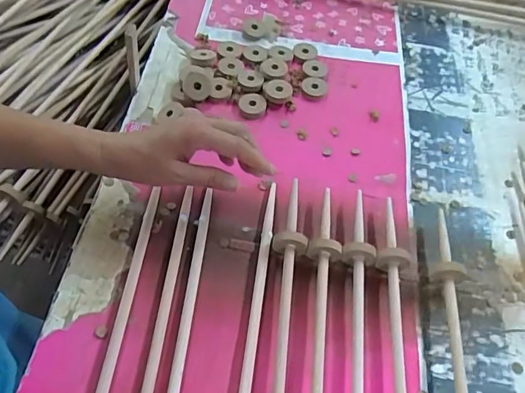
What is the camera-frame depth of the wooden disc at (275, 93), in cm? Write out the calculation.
Edges: (262, 91), (292, 91)
Real span parallel to the image plane ≈ 4.0 cm
Apparent span = 292 − 262 = 30 px
Focal length ≈ 480 px
Distance from the camera = focal length × real span ÷ apparent span = 480 × 4.0 ÷ 30 = 64.0 cm
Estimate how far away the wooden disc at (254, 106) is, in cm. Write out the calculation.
Edges: (238, 105), (266, 105)
Real span parallel to the image plane ≈ 3.7 cm
Apparent span = 266 − 238 = 28 px
Distance from the camera = focal length × real span ÷ apparent span = 480 × 3.7 ÷ 28 = 63.4 cm
